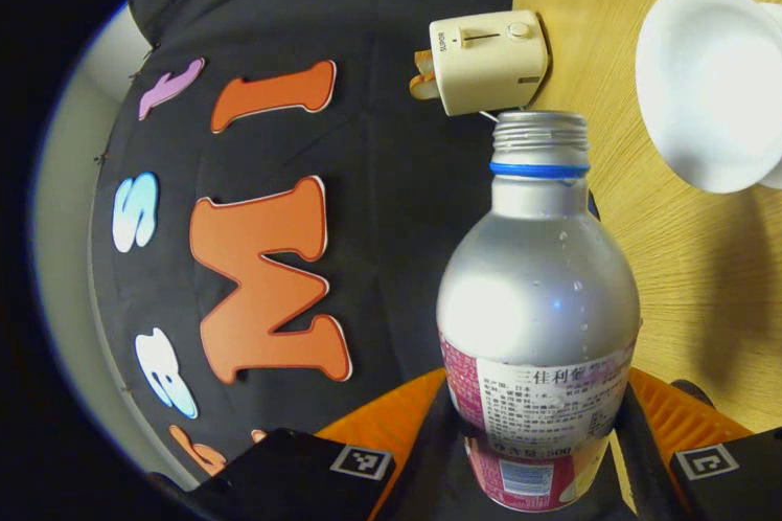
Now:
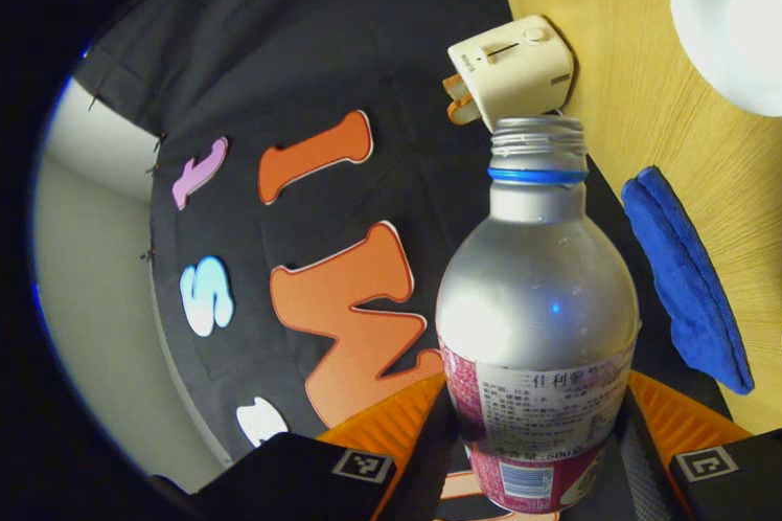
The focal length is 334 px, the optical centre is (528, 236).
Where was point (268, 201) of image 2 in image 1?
[216, 130]
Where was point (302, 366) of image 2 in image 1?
[202, 305]
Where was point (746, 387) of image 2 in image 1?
hidden
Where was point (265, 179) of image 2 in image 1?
[221, 107]
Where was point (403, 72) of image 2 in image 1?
[384, 34]
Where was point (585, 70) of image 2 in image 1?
[556, 77]
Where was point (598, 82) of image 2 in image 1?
[563, 92]
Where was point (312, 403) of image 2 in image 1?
[203, 344]
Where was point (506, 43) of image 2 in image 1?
[487, 31]
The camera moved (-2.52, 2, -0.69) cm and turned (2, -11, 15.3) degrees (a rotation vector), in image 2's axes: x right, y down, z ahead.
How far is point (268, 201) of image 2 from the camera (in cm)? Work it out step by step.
Same point in image 1: (216, 130)
Lens distortion: too large to triangulate
Depth by eye ≈ 50.6 cm
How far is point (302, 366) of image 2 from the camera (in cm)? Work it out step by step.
Same point in image 1: (202, 305)
Lens distortion: too large to triangulate
Depth by eye ≈ 41.3 cm
